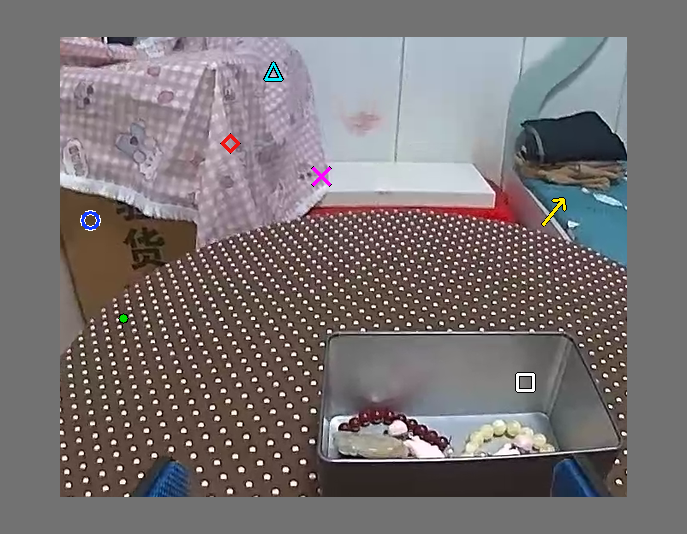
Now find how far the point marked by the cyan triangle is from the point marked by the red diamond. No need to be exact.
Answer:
44 centimeters
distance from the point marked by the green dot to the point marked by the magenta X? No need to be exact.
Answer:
119 centimeters
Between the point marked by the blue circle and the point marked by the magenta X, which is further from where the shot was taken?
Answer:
the point marked by the magenta X
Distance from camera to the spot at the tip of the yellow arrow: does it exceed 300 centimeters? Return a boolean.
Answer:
false
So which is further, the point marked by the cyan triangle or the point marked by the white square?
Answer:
the point marked by the cyan triangle
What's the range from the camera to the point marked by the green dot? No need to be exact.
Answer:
43 centimeters
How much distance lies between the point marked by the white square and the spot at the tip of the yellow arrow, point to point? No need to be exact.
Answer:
129 centimeters
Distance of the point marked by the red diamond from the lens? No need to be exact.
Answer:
101 centimeters
